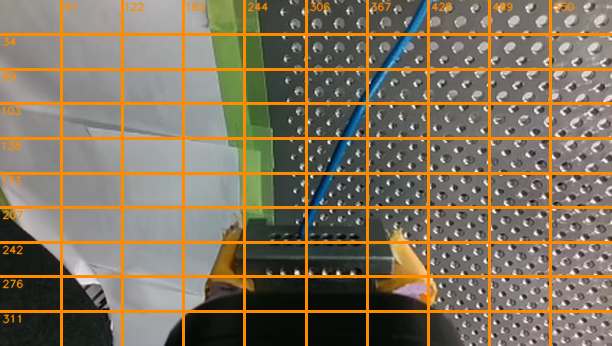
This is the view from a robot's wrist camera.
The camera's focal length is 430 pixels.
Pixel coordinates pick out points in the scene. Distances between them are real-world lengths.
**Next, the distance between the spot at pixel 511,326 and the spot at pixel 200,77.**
42.4 centimetres

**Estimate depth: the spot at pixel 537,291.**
44.9 centimetres

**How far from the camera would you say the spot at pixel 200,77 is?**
44.1 centimetres

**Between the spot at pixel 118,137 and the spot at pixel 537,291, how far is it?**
49.0 centimetres

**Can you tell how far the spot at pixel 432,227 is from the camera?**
44.5 centimetres

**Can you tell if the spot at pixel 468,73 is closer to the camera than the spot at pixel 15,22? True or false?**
True

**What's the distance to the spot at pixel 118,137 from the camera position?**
51.0 centimetres

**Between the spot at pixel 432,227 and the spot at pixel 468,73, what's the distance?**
15.8 centimetres

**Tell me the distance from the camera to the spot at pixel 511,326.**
47.4 centimetres

